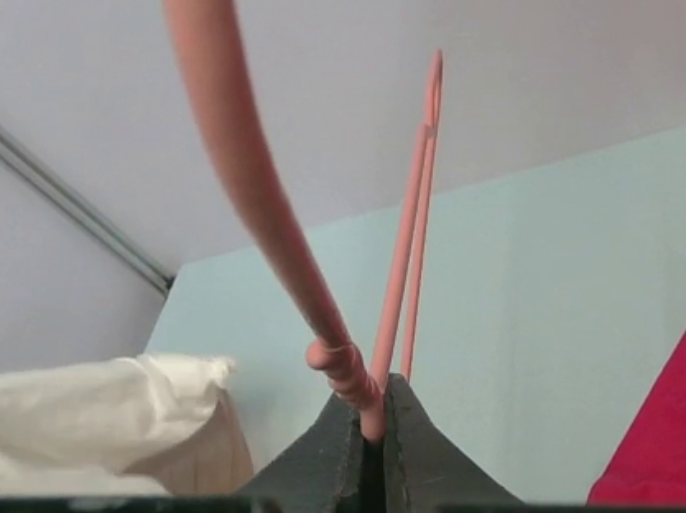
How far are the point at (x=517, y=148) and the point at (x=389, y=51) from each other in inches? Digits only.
7.7
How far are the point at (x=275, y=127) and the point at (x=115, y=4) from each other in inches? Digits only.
8.7
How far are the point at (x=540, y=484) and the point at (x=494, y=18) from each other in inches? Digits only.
18.1
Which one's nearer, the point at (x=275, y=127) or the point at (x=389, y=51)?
point at (x=389, y=51)
